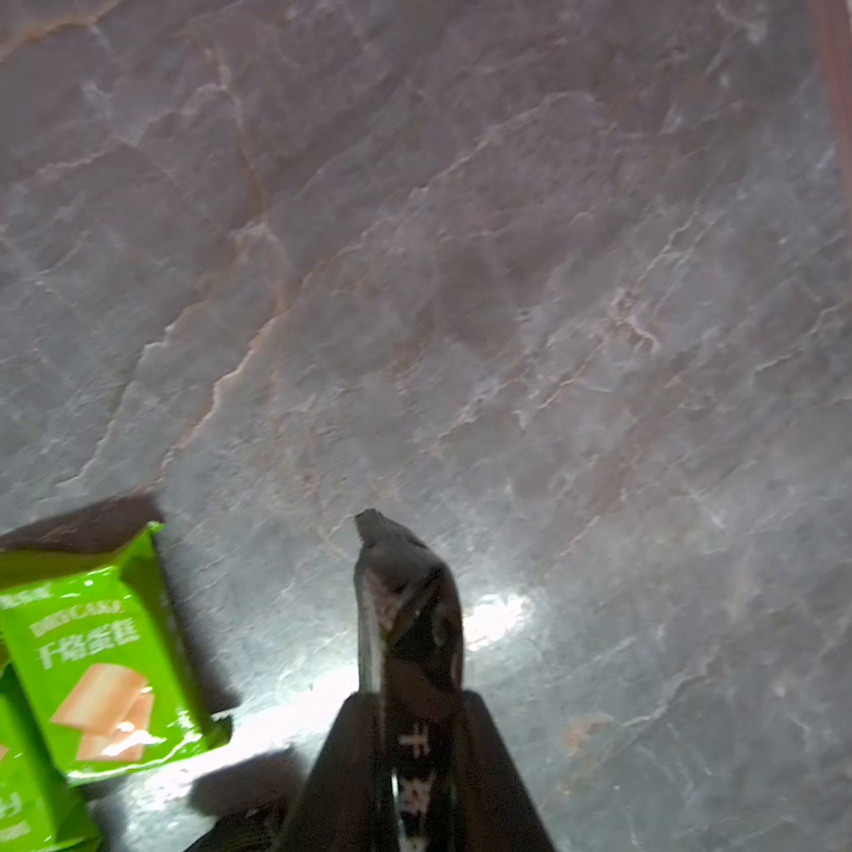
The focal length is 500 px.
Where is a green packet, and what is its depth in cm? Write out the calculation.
Position in the image: (79, 608)
Endpoints: (70, 554), (143, 769)
Apparent size = sqrt((143 - 70)**2 + (769 - 554)**2) = 227 px
True size ~ 6.8 cm
Distance = focal length * true size / apparent size = 500 * 6.8 / 227 = 15.0 cm
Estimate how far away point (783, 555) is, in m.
0.185
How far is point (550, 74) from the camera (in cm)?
14.7
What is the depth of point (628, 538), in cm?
17.8
